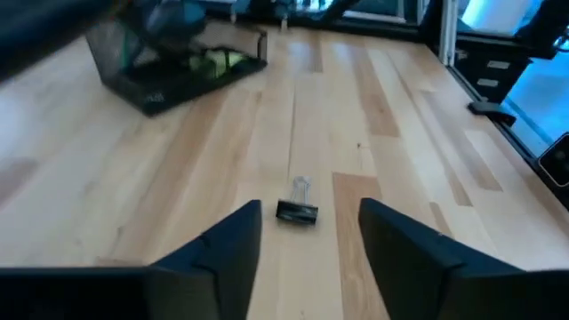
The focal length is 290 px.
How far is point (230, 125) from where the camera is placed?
13.07 inches

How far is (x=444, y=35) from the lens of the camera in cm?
57.6

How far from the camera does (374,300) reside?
0.648 feet

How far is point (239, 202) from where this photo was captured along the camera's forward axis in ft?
0.819

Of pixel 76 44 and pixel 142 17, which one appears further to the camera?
pixel 76 44

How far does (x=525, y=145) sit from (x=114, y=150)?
0.482 metres

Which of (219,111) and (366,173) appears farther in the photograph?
(219,111)

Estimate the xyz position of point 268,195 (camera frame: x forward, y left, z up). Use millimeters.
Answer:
(259, 17, -29)

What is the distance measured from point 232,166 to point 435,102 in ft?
1.086

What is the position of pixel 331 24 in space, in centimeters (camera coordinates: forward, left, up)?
(62.3, -9.6, 30.2)

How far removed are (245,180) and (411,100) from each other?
0.977 ft

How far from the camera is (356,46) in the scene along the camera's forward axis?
58.4 centimetres

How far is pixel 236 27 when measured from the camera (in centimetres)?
58.9

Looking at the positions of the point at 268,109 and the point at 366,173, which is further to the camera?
the point at 268,109

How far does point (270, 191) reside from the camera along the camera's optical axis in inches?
10.34

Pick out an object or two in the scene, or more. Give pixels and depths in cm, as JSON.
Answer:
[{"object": "clip", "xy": [298, 211], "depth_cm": 23.7}]

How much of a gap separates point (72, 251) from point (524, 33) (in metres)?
0.873

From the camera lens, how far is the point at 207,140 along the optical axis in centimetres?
30.7
